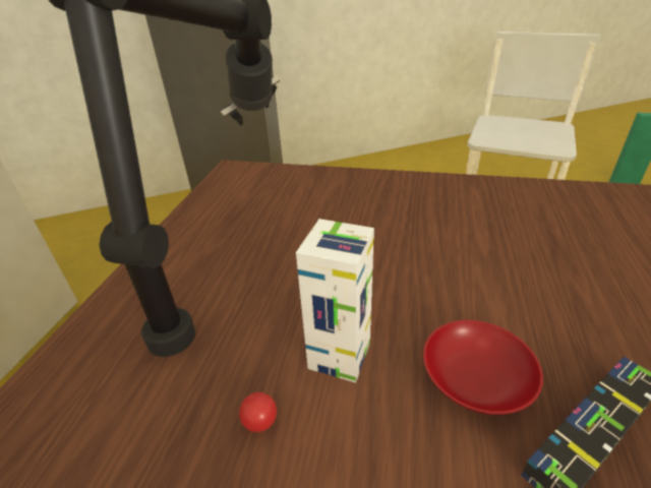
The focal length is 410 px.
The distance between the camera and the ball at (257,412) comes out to 45.8 cm.
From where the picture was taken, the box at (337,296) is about 44.9 cm away.
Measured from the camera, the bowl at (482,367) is 53.5 cm away.
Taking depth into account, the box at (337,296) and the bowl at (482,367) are 23.5 cm apart.
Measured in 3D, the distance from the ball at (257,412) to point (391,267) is 34.9 cm.
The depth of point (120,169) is 44.2 cm.
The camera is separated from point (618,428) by 43.0 cm.
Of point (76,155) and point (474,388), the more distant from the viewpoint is point (76,155).
